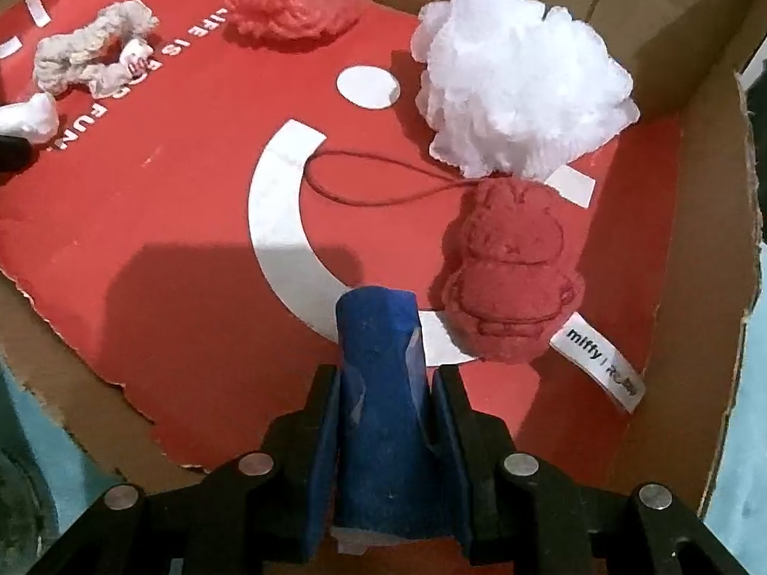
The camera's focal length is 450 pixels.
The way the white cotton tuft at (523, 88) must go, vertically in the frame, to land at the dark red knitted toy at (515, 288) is down.
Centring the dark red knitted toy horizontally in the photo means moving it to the left.
